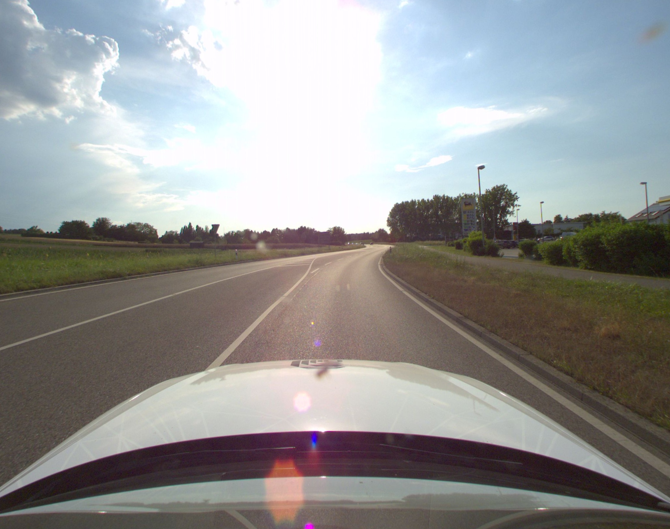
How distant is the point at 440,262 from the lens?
17946mm

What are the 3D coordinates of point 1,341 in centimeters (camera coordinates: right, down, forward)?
(-518, 118, 461)

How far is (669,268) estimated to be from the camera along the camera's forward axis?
39.5 feet

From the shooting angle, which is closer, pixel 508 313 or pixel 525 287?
pixel 508 313

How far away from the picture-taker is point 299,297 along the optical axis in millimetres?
8870

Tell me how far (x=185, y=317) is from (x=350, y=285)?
6181 millimetres

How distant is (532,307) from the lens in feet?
21.9

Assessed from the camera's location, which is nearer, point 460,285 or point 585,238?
point 460,285

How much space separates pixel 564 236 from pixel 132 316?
21.0 meters

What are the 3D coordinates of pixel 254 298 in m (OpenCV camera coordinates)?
(-2.27, 0.92, 8.70)

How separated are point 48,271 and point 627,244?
21.5 metres

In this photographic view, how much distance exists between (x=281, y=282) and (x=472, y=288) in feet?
22.2

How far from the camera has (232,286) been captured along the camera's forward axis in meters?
11.0

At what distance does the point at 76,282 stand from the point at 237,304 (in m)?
7.49

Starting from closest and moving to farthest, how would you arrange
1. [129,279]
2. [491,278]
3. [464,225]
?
[491,278]
[129,279]
[464,225]

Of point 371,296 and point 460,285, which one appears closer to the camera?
point 371,296

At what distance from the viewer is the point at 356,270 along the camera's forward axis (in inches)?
686

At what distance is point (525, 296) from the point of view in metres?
7.94

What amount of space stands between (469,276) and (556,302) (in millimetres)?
5593

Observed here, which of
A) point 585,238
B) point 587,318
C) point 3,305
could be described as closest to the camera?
point 587,318

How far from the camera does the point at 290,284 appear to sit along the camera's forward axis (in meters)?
11.9

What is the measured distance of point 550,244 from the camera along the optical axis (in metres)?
17.5

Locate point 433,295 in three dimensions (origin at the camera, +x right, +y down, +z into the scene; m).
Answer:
(2.48, 0.76, 8.39)
